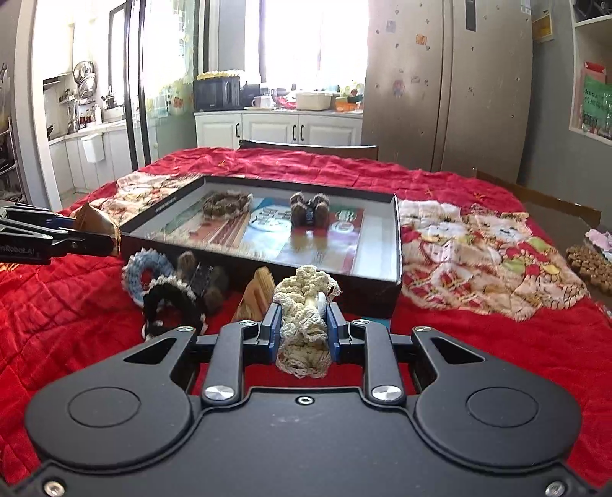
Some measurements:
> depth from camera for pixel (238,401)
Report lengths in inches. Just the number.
2.1
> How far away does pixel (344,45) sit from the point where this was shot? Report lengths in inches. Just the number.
74.0
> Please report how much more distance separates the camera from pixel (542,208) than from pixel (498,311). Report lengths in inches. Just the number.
12.4
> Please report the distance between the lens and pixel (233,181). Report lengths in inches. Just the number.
18.2
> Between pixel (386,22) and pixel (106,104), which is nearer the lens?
pixel (386,22)
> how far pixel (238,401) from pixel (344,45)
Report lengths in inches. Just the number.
96.4
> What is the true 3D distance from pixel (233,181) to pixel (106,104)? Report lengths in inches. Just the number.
151.3
